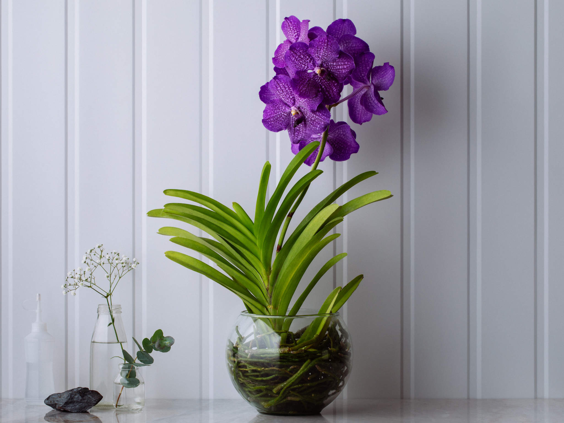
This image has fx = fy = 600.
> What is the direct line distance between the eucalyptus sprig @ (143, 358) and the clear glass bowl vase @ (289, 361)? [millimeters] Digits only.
216
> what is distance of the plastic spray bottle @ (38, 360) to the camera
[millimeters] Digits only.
876
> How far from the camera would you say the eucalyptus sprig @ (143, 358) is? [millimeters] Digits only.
831
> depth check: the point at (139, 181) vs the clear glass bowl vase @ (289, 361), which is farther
point at (139, 181)
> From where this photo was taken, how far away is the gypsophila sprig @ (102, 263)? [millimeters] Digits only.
873
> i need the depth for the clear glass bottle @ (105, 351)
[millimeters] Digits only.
851
